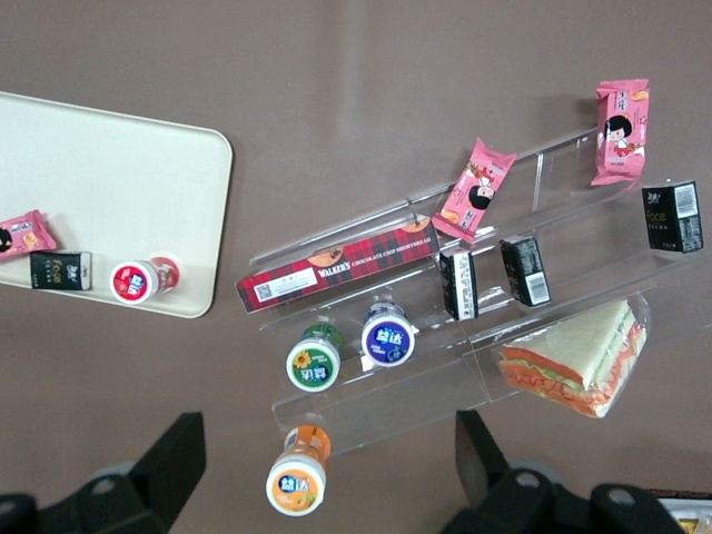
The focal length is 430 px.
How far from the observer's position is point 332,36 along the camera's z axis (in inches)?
22.37

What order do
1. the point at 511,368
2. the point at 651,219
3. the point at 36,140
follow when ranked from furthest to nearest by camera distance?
the point at 36,140
the point at 651,219
the point at 511,368

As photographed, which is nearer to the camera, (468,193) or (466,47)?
(468,193)

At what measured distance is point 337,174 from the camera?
59.0 cm

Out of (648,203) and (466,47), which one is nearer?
(648,203)

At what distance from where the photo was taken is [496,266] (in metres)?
0.593

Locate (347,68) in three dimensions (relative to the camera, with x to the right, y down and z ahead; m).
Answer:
(-0.018, -0.267, 0.572)

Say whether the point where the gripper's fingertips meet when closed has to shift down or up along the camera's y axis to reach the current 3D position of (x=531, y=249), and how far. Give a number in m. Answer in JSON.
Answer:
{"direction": "up", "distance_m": 0.072}

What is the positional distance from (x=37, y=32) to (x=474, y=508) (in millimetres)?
773

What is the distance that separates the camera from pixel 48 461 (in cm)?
65.7

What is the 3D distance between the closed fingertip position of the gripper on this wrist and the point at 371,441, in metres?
0.513

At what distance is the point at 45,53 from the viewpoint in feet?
1.914

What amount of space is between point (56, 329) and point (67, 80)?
1.171 feet

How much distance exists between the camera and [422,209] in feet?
1.931

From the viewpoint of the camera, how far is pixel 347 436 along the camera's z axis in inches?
24.72

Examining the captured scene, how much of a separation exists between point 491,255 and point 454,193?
0.120 metres

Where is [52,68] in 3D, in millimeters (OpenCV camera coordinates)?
(-425, -275, 585)

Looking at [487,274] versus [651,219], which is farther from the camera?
[487,274]

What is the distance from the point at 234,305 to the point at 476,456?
0.549m

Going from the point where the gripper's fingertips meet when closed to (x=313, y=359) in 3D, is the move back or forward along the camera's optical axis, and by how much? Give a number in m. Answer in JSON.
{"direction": "forward", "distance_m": 0.293}

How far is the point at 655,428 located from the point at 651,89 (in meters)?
0.477

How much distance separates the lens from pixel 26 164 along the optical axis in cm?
60.1

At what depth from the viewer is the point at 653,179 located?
0.576 metres

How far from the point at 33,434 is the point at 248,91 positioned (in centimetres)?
61.1

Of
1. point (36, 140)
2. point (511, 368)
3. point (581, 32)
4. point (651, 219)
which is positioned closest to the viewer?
point (511, 368)

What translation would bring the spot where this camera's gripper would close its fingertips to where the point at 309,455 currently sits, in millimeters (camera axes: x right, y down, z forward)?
(-40, 131, 263)

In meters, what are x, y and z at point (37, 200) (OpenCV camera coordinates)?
(-0.463, -0.096, 0.607)
